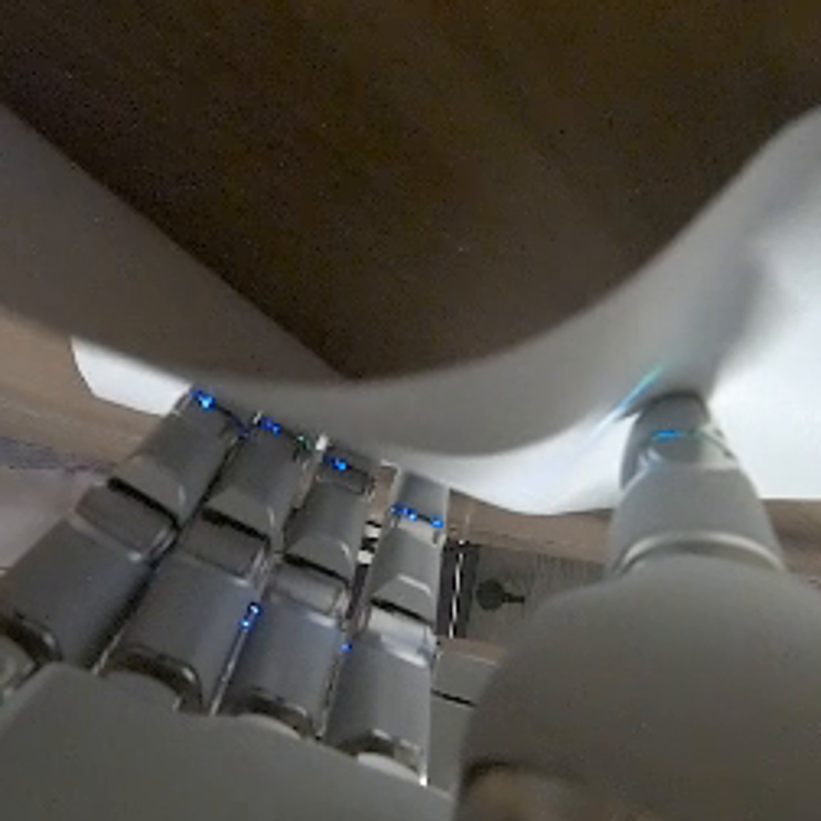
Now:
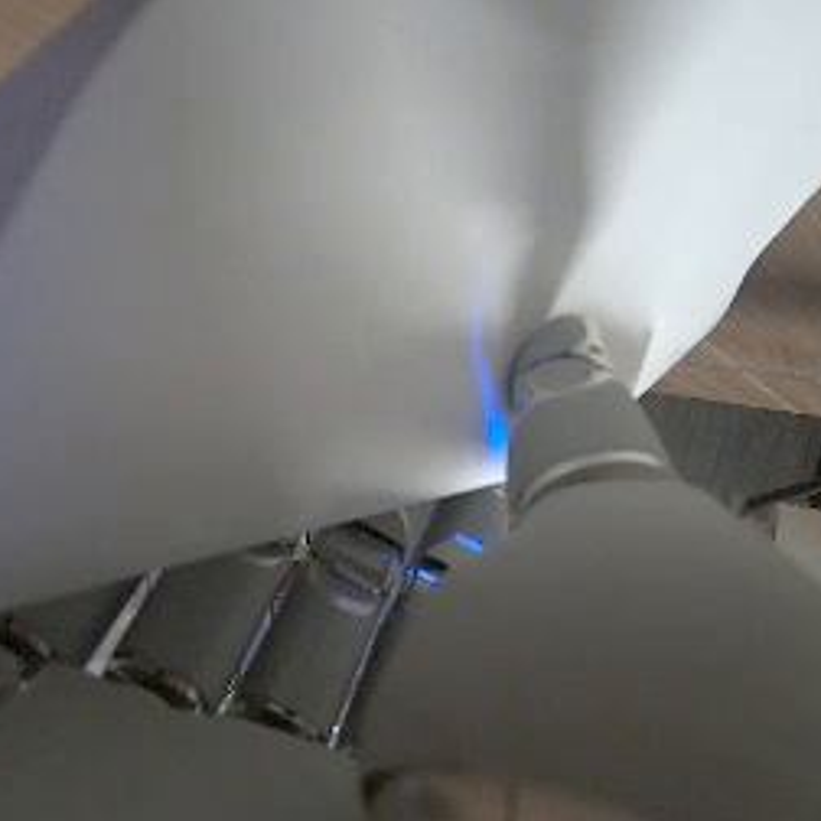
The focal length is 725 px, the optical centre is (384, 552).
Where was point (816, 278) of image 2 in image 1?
[789, 531]
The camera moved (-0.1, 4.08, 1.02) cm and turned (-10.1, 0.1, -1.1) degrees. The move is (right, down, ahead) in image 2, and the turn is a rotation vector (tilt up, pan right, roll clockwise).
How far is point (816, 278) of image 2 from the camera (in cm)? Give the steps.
In image 1: (789, 531)
Lens distortion: small, but non-square pixels can throw off triangulation
Estimated depth ≈ 27.6 cm
